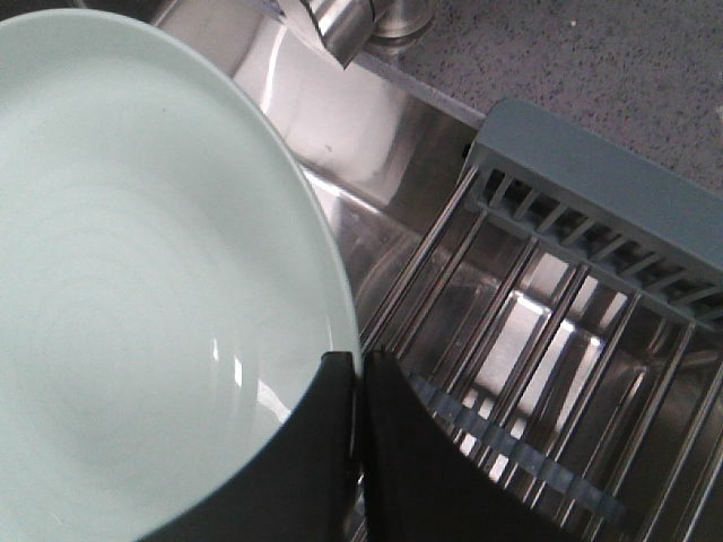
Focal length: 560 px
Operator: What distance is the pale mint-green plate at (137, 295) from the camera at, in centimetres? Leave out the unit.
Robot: 16.3
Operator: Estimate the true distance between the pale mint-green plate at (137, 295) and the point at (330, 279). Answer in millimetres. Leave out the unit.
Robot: 63
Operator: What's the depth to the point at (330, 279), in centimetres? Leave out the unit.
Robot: 13.8
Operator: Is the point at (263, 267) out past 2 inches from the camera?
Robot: Yep.
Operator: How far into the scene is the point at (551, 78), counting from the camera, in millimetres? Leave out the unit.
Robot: 317
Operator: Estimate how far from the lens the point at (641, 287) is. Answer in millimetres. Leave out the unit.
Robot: 337
